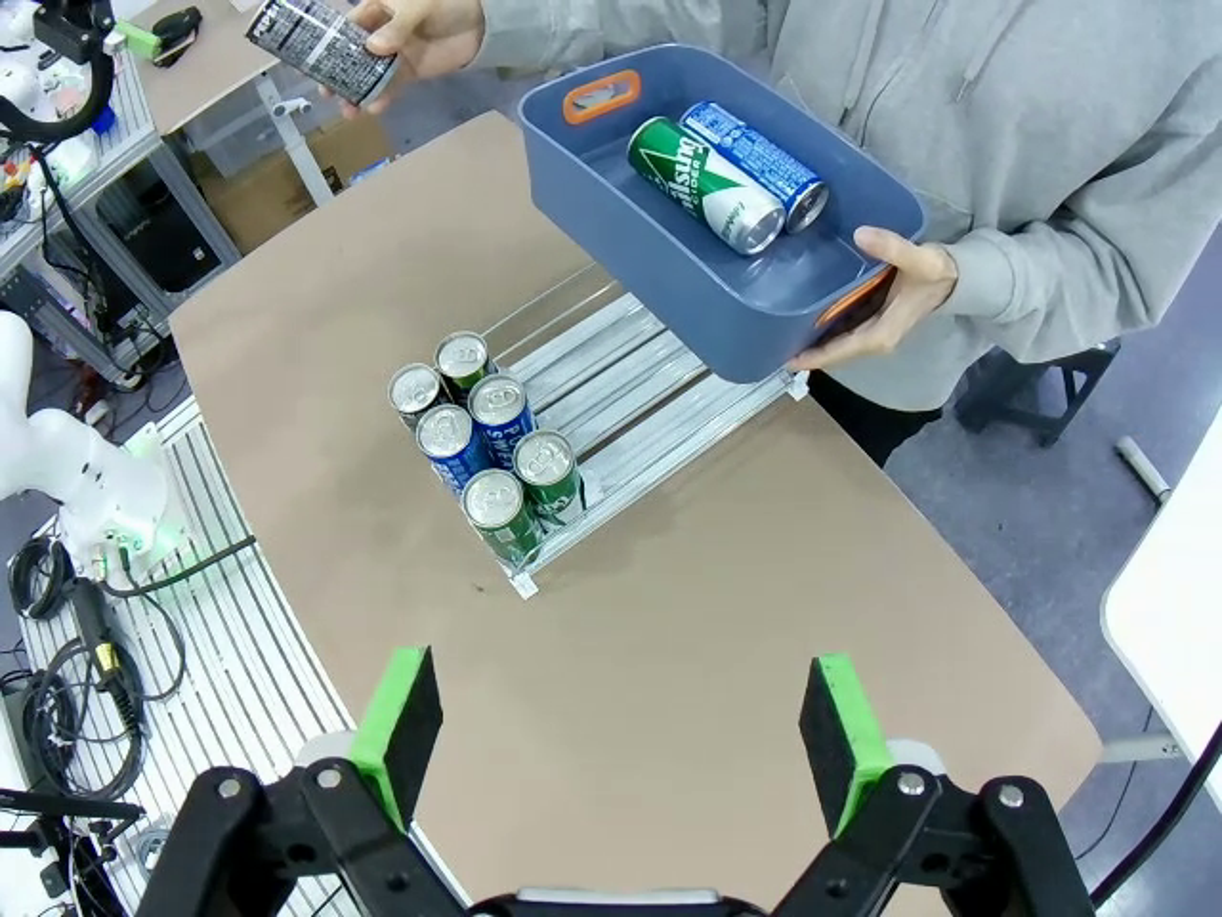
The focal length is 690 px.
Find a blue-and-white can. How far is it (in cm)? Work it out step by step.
Pixel: (499, 405)
Endpoints: (481, 431), (530, 410)
Span in pixels = √((530 − 481)² + (431 − 410)²) = 53 px
Physical span ≈ 4.7 cm
Distance from the camera = focal length × physical span ÷ span in pixels = 690 × 4.7 ÷ 53 = 61.2 cm
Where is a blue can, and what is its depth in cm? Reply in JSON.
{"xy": [787, 180], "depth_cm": 48.1}
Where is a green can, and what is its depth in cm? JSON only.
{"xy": [680, 163], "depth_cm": 49.0}
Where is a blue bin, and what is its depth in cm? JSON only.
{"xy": [745, 314], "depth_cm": 40.0}
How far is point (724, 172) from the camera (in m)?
0.48
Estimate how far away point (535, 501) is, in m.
0.61
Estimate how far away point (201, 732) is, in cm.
75.4
